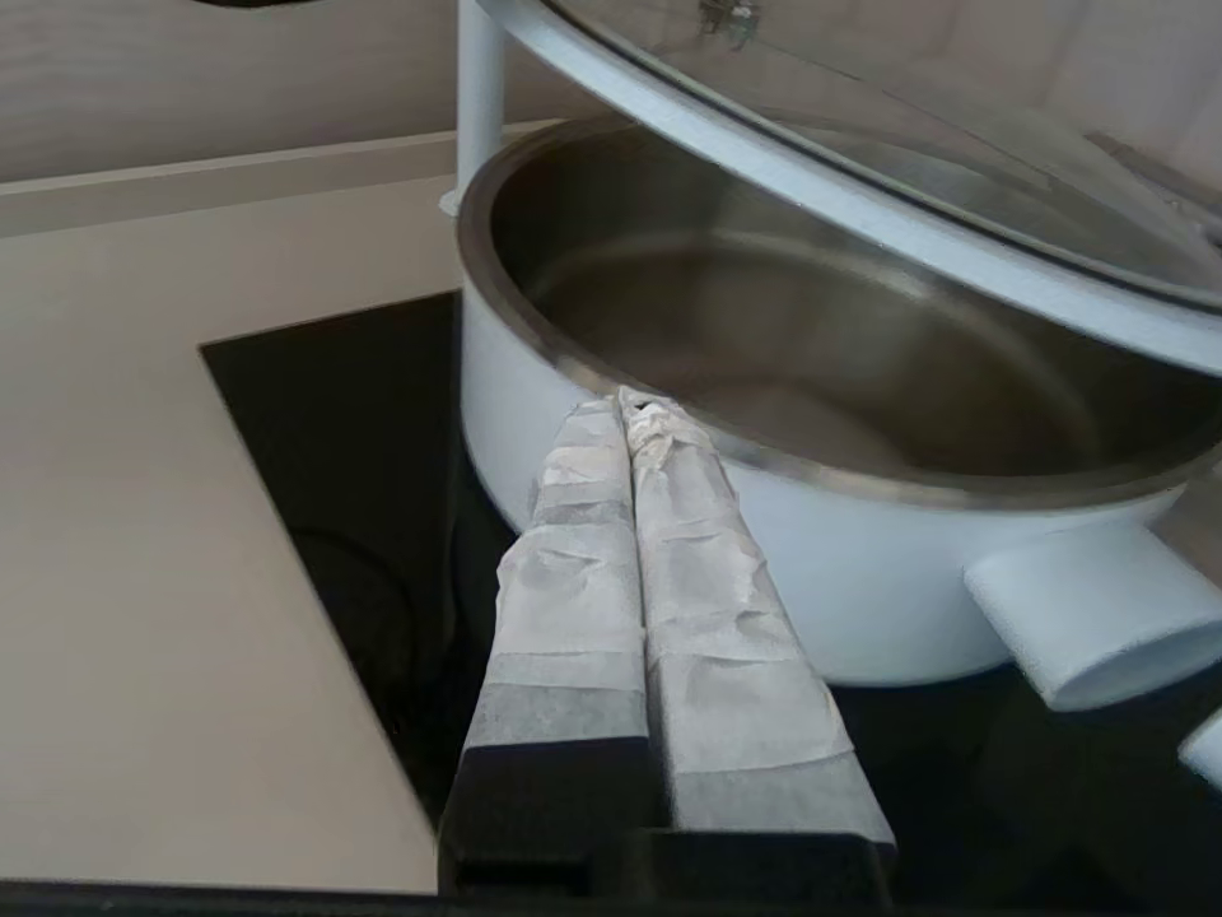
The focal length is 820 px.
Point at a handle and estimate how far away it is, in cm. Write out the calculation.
Pixel: (1113, 622)
Edges: (1079, 529), (1147, 692)
Apparent size = sqrt((1147 - 1079)^2 + (692 - 529)^2) = 177 px
Real size: about 5.4 cm
Depth = focal length * real size / apparent size = 820 * 5.4 / 177 = 25.0 cm
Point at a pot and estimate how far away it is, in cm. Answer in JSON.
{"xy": [943, 434], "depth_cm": 42.6}
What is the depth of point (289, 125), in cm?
62.2
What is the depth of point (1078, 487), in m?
0.249
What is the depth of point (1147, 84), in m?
0.433
